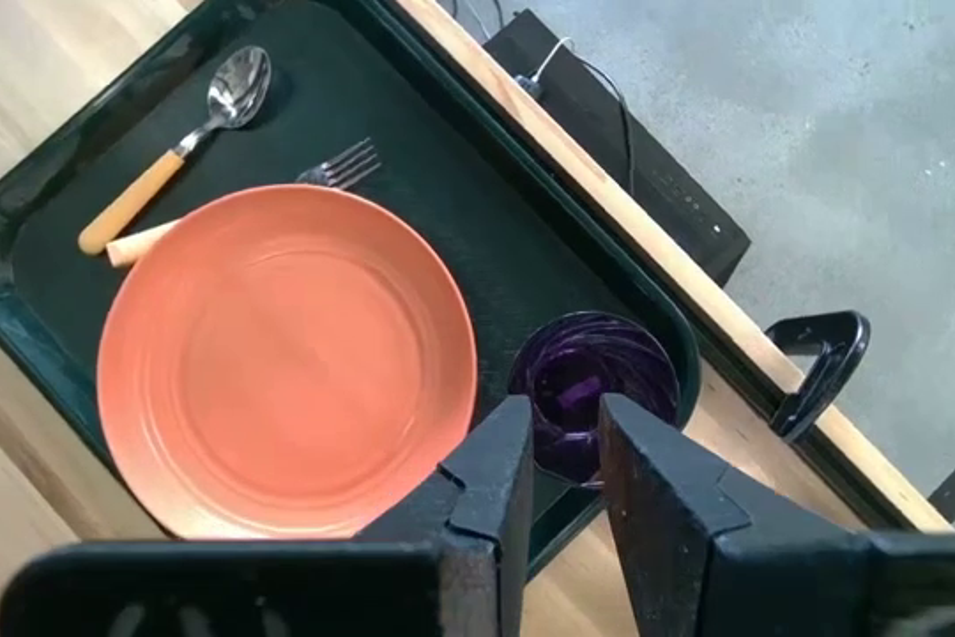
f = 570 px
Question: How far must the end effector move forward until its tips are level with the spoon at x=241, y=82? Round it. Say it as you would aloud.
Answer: Thirty-five centimetres

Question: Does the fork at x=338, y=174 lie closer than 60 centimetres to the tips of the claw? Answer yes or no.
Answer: Yes

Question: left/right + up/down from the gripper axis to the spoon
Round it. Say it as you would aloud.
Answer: Left by twenty-one centimetres, then up by seven centimetres

